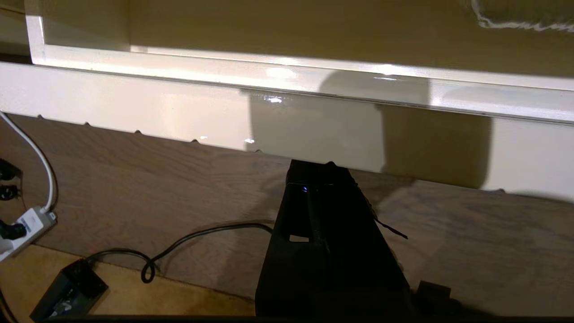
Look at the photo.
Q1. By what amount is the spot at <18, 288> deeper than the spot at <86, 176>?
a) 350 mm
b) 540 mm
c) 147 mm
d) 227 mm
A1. c

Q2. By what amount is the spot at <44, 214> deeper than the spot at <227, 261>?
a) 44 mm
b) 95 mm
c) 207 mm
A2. b

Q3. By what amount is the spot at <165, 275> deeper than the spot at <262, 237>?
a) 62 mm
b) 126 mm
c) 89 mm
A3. c

